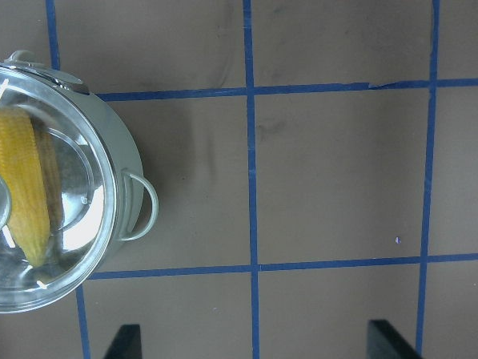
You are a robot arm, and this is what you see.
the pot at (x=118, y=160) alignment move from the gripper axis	0.119 metres to the left, 0.070 metres up
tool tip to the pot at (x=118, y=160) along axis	0.224 metres
